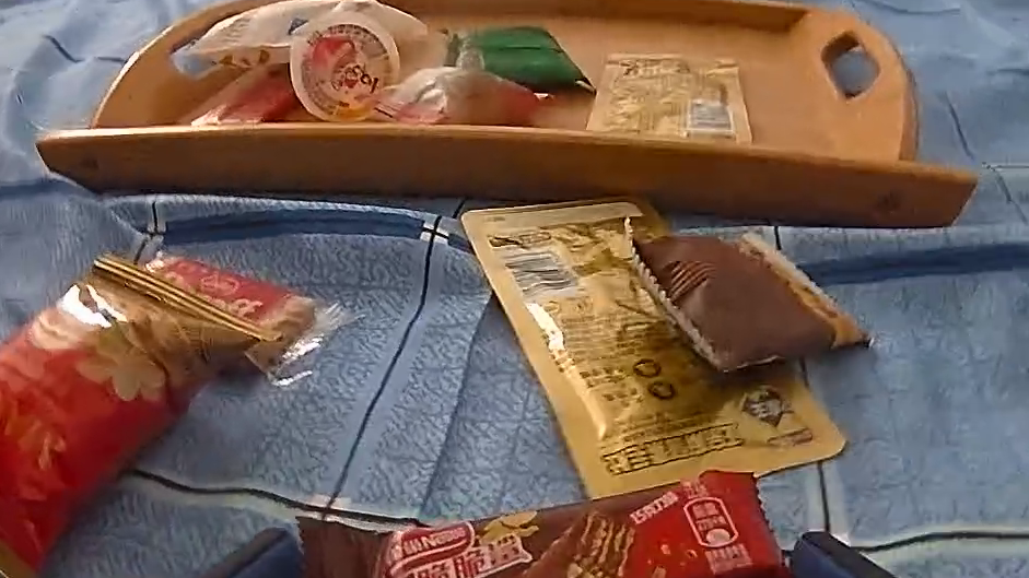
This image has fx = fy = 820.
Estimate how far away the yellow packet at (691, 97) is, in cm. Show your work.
True size ≈ 6.4 cm
Endpoints: (597, 90), (744, 102)
Size in pixels = √((744 - 597)² + (102 - 90)²) = 147 px
Distance = focal length × true size / size in pixels = 820 × 6.4 / 147 = 35.7 cm
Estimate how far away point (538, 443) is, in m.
0.185
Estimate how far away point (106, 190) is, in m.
0.303
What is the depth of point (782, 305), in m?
0.205
